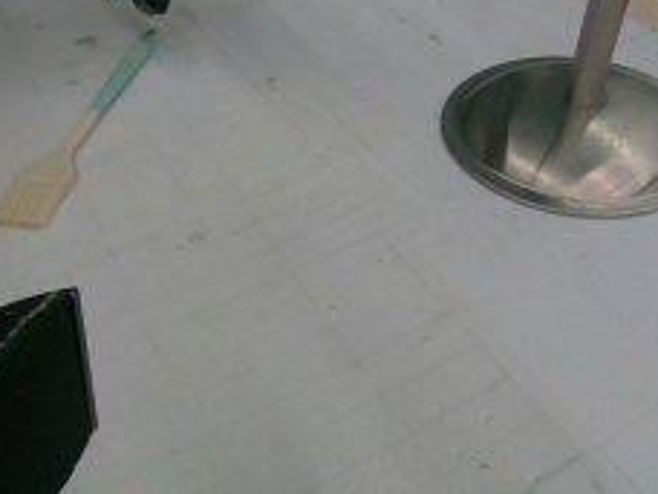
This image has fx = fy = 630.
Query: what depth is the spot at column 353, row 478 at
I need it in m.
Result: It's roughly 0.223 meters from the lens.
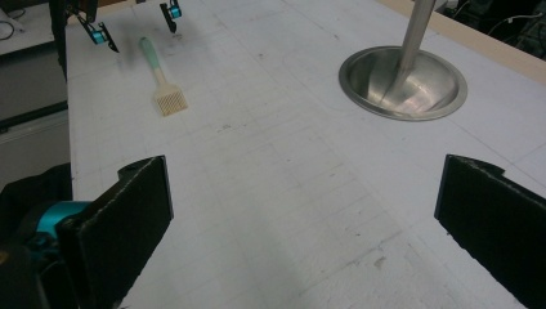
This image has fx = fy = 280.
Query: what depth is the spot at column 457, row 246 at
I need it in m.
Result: It's roughly 0.210 meters from the lens.
